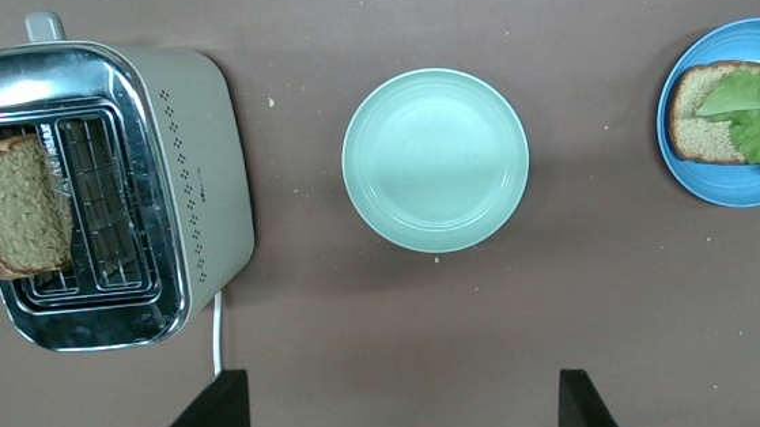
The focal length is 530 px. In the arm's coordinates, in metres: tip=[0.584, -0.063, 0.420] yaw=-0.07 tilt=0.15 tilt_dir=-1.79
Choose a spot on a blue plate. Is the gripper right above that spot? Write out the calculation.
Blue plate: at (437, 148)
Going straight down, the gripper lands at: (438, 147)
Offset right in the image ≈ -0.002 m
Offset up in the image ≈ -0.002 m
Image right, in the arm's axes = (cos(yaw), sin(yaw)) = (cos(-0.07), sin(-0.07)) = (0.998, -0.070)
Image up, in the arm's axes = (-sin(yaw), cos(yaw)) = (0.070, 0.998)
Move = offset right * image right + offset up * image up = -0.002 * (0.998, -0.070) + (-0.002) * (0.070, 0.998) = (-0.002, -0.002) m
Target = tip + move = (0.584, -0.063) + (-0.002, -0.002) = (0.582, -0.065) m
Length of the move = sqrt((-0.002)^2 + (-0.002)^2) = 0.003 m
Lined up (within 0.02 m)? 0.003 < 0.02, so yes
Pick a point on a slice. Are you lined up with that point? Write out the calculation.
Slice: at (34, 212)
Going straight down, the gripper lands at: (438, 147)
Offset right in the image ≈ -0.312 m
Offset up in the image ≈ -0.013 m
Image right, in the arm's axes = (cos(yaw), sin(yaw)) = (cos(-0.07), sin(-0.07)) = (0.998, -0.070)
Image up, in the arm's axes = (-sin(yaw), cos(yaw)) = (0.070, 0.998)
Move = offset right * image right + offset up * image up = -0.312 * (0.998, -0.070) + (-0.013) * (0.070, 0.998) = (-0.312, 0.009) m
Target = tip + move = (0.584, -0.063) + (-0.312, 0.009) = (0.272, -0.054) m
Length of the move = sqrt((-0.312)^2 + 0.009^2) = 0.312 m
Lined up (within 0.02 m)? 0.312 >= 0.02, so no
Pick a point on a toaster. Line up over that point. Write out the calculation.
Toaster: at (133, 121)
Going straight down, the gripper lands at: (438, 147)
Offset right in the image ≈ -0.226 m
Offset up in the image ≈ 0.055 m
Image right, in the arm's axes = (cos(yaw), sin(yaw)) = (cos(-0.07), sin(-0.07)) = (0.998, -0.070)
Image up, in the arm's axes = (-sin(yaw), cos(yaw)) = (0.070, 0.998)
Move = offset right * image right + offset up * image up = -0.226 * (0.998, -0.070) + 0.055 * (0.070, 0.998) = (-0.222, 0.071) m
Target = tip + move = (0.584, -0.063) + (-0.222, 0.071) = (0.362, 0.008) m
Length of the move = sqrt((-0.222)^2 + 0.071^2) = 0.233 m
Lined up before moving (within 0.02 m)? 0.233 >= 0.02, so no
